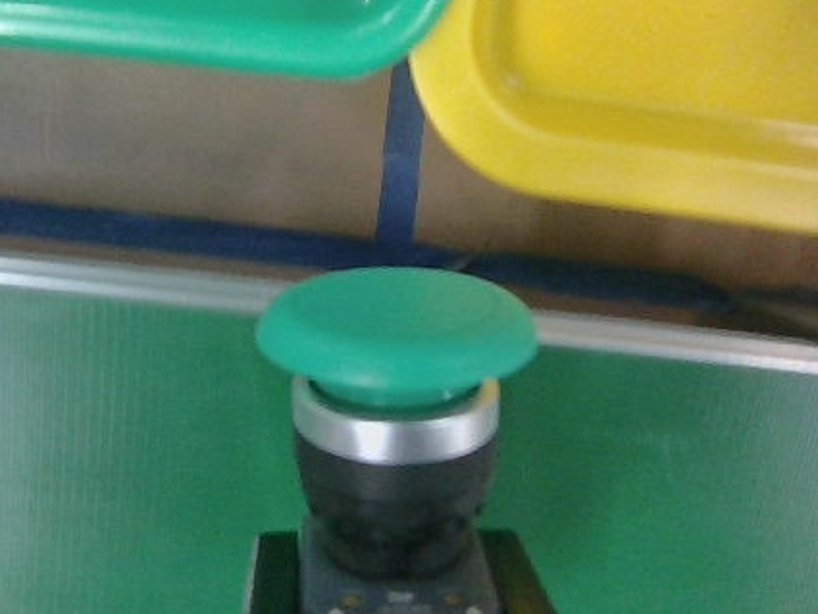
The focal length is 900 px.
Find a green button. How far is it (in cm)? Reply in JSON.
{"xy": [389, 339], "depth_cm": 12.7}
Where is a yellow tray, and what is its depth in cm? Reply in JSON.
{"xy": [686, 27], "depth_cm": 22.7}
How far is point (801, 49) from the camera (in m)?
0.23
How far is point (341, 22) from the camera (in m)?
0.20
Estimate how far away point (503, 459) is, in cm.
17.6
